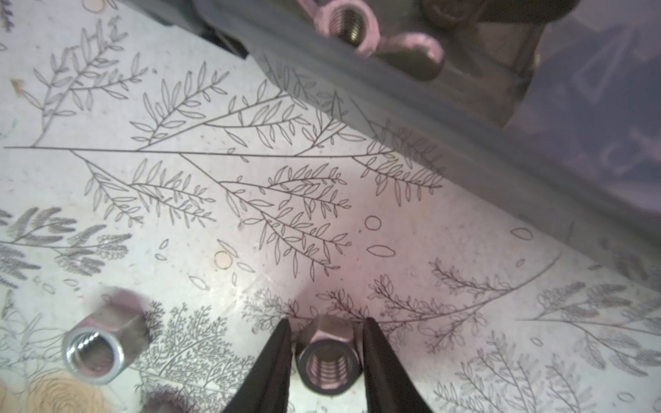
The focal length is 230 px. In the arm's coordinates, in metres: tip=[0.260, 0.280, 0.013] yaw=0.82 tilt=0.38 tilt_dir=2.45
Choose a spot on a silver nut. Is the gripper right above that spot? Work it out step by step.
Silver nut: pixel (327, 360)
Spot straight below the gripper: (328, 334)
Error right in the picture ≈ 0.000 m
Error up in the picture ≈ -0.011 m
Picture right, in the arm's axes = (cos(yaw), sin(yaw)) = (cos(0.82), sin(0.82)) = (0.682, 0.731)
Picture up, in the arm's axes = (-sin(yaw), cos(yaw)) = (-0.731, 0.682)
Move = error right × picture right + error up × picture up = 0.000 × (0.682, 0.731) + (-0.011) × (-0.731, 0.682) = (0.008, -0.008) m
Target = tip + move = (0.260, 0.280) + (0.008, -0.008) = (0.268, 0.272) m
Length of the move = √(0.008² + (-0.008)²) = 0.011 m
Lined up (within 0.02 m)? 0.011 < 0.02, so yes
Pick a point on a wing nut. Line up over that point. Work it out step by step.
Wing nut: pixel (357, 25)
Spot straight below the gripper: (328, 334)
Error right in the picture ≈ 0.008 m
Error up in the picture ≈ 0.102 m
Picture right, in the arm's axes = (cos(yaw), sin(yaw)) = (cos(0.82), sin(0.82)) = (0.682, 0.731)
Picture up, in the arm's axes = (-sin(yaw), cos(yaw)) = (-0.731, 0.682)
Move = error right × picture right + error up × picture up = 0.008 × (0.682, 0.731) + 0.102 × (-0.731, 0.682) = (-0.069, 0.075) m
Target = tip + move = (0.260, 0.280) + (-0.069, 0.075) = (0.191, 0.355) m
Length of the move = √((-0.069)² + 0.075²) = 0.102 m
Lined up to begin with (within 0.02 m)? 0.102 ≥ 0.02, so no
